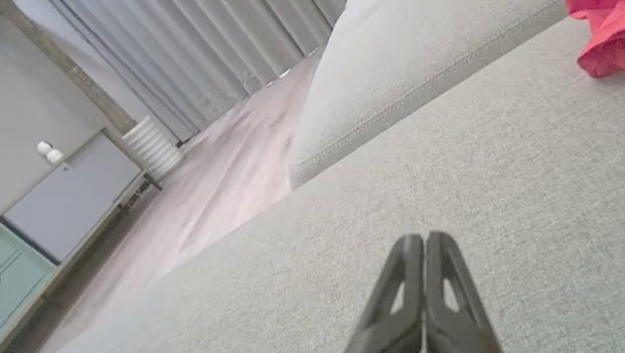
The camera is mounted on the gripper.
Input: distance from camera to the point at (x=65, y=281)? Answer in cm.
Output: 280.3 cm.
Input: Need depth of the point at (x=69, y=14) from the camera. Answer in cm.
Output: 415.6 cm.
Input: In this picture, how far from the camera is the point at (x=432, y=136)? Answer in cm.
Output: 36.6 cm.
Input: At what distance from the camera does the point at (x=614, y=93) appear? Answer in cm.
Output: 25.4 cm.
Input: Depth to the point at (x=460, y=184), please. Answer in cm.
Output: 28.5 cm.
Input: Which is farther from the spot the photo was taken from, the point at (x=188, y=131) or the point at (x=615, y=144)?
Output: The point at (x=188, y=131).
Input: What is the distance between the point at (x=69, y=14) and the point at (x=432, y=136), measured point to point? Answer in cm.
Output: 436.9 cm.
